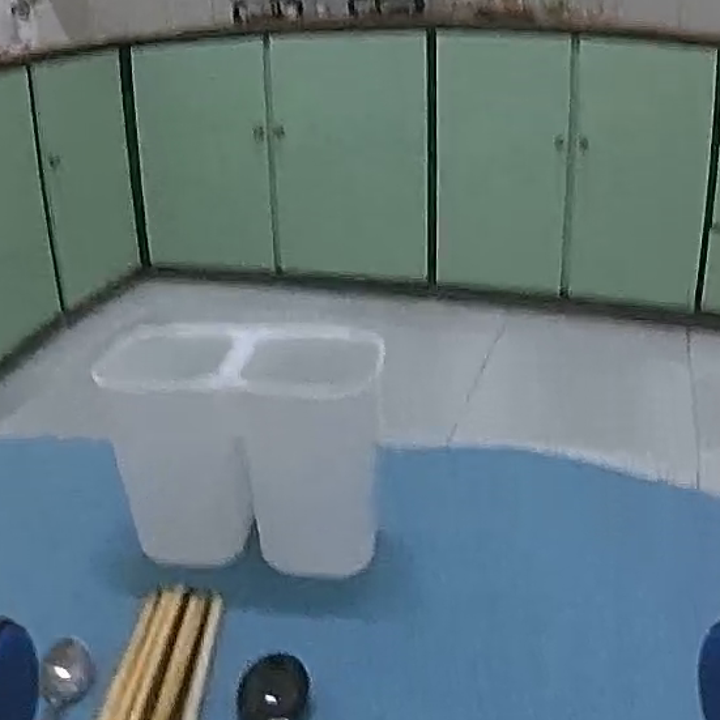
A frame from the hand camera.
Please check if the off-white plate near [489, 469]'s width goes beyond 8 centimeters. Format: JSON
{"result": null}

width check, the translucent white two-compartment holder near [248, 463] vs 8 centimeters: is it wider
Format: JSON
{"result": true}

